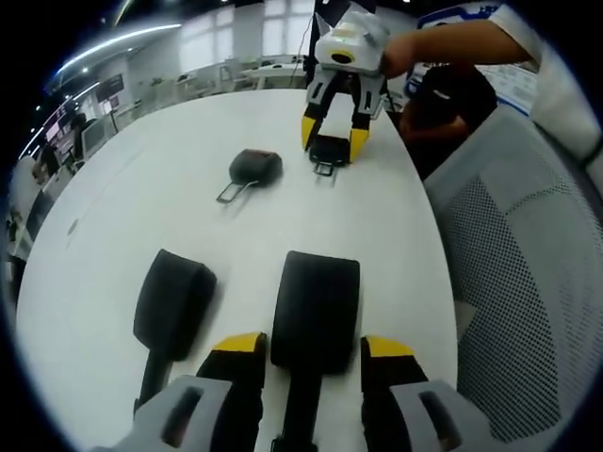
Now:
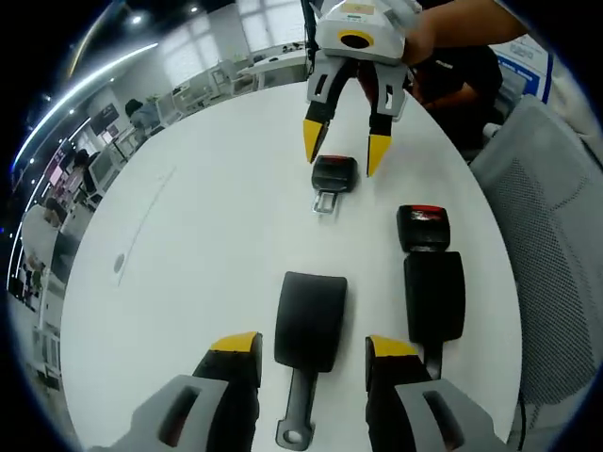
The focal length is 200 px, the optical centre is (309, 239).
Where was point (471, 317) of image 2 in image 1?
hidden
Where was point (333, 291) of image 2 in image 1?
[185, 281]
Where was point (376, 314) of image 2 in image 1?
[235, 321]
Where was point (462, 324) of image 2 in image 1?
[336, 362]
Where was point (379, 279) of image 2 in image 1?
[250, 284]
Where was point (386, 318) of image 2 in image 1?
[245, 329]
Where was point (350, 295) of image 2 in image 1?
[215, 294]
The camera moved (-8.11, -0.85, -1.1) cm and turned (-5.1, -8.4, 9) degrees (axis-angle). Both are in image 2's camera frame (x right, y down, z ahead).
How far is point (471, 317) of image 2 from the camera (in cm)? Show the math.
Match in image 1: hidden, so can't triangulate
Depth by eye ~ 13.1 cm
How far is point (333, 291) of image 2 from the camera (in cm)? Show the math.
Match in image 1: (185, 281)
Lens distortion: too large to triangulate
Depth by eye ~ 14.3 cm
